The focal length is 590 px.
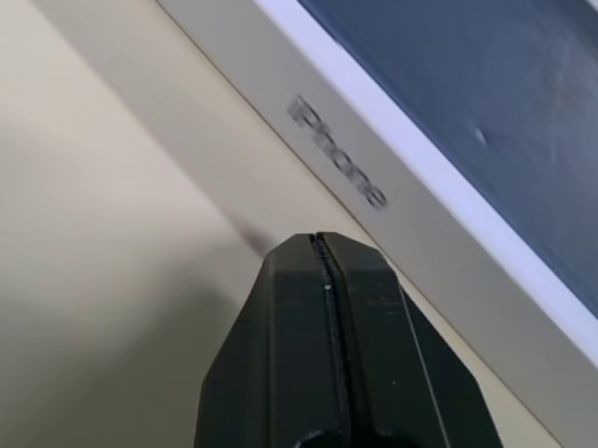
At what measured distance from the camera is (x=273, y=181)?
0.113 meters

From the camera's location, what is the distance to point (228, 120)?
115 millimetres

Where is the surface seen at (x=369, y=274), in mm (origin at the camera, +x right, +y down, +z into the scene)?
(9, 6, 75)

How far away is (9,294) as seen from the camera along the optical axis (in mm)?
80

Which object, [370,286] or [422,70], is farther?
[422,70]

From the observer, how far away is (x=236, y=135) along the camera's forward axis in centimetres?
11.4

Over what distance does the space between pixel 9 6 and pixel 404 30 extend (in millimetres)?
74

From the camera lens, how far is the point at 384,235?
0.359 feet

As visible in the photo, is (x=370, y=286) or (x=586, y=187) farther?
(x=586, y=187)

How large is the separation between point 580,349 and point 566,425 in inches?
0.79

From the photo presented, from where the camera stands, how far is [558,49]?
0.132m

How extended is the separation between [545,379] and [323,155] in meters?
0.055

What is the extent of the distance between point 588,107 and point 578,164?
0.019 metres

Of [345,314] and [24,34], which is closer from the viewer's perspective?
[345,314]

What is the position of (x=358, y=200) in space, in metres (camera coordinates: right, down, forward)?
(0.011, -0.004, 0.109)

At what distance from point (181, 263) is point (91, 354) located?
0.021 meters

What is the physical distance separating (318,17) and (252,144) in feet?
0.090

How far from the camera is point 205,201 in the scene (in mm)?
103

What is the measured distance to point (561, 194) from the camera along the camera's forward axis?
0.360 feet

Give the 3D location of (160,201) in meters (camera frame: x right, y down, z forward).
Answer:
(-0.024, -0.004, 0.099)

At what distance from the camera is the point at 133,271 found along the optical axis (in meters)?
0.091
